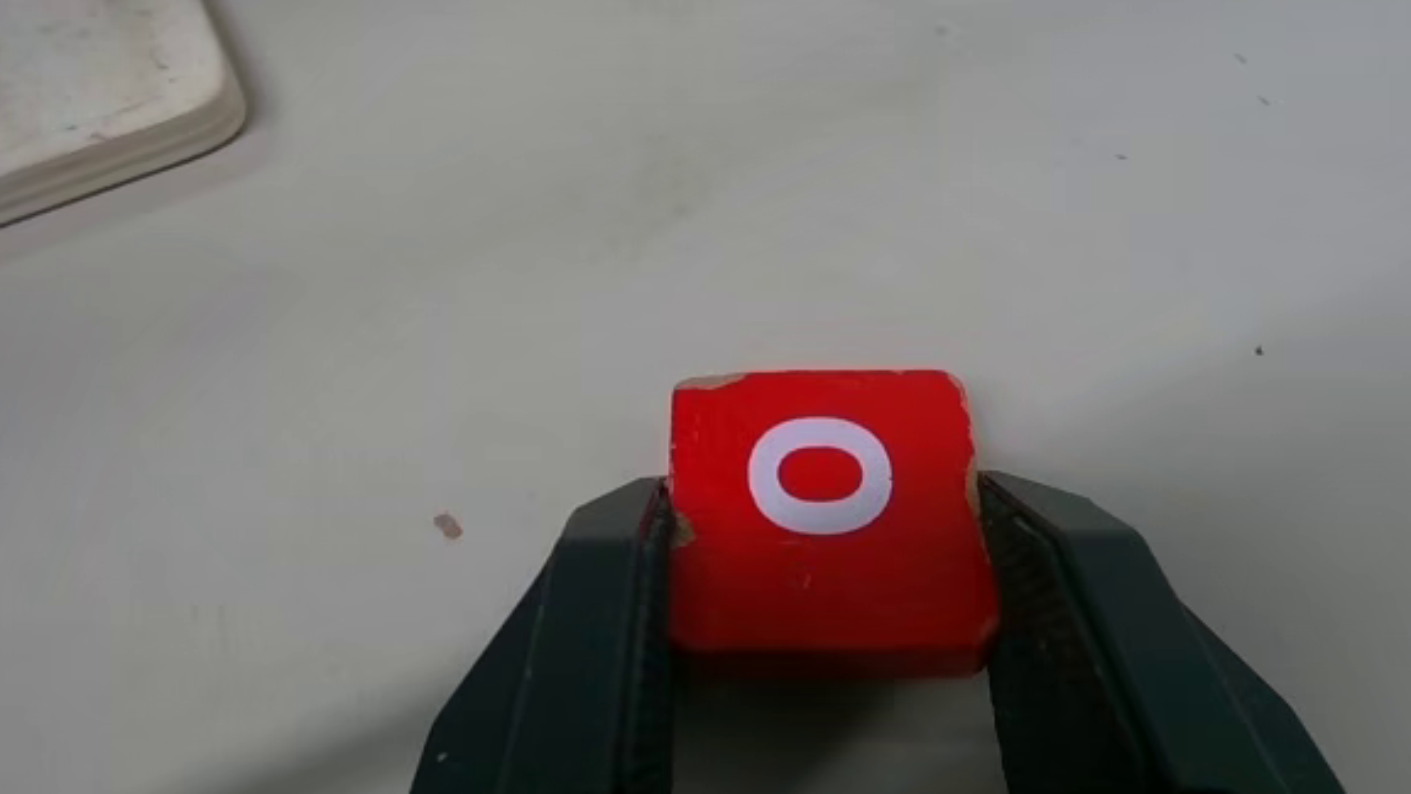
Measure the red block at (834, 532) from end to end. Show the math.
Actual size ≈ 3.0 cm
Endpoints: (834, 373), (834, 672)
Size in the image = 672 - 373 = 299 px
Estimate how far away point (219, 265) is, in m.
0.115
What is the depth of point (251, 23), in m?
0.137
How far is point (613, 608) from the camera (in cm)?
7.1
